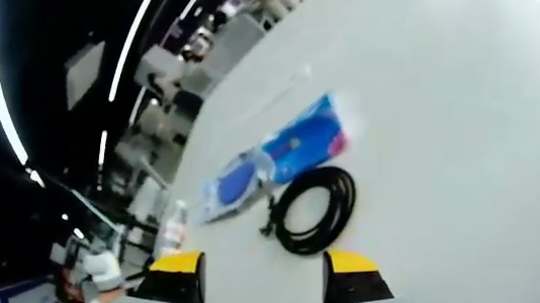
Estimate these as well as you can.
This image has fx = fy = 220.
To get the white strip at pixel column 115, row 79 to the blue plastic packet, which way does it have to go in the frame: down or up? down
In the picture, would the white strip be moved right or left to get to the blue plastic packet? right
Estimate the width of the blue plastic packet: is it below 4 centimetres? No
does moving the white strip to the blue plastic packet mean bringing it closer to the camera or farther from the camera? closer
